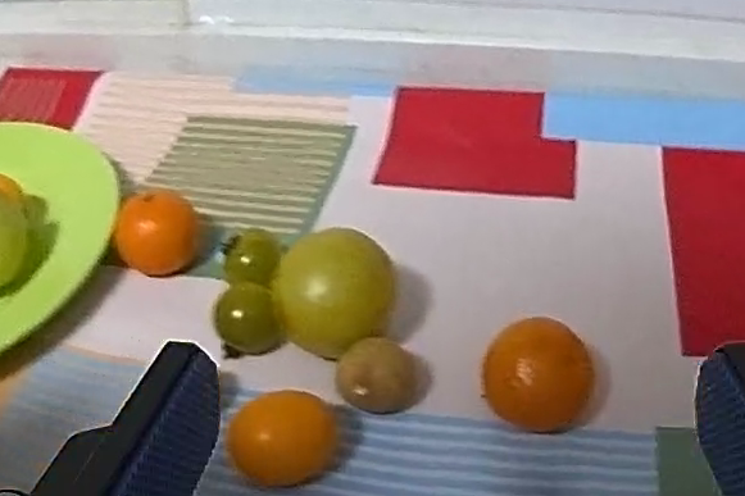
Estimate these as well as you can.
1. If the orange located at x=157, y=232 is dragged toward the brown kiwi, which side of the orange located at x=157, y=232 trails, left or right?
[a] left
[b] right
a
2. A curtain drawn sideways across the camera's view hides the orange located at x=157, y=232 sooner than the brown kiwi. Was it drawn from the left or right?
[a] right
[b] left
b
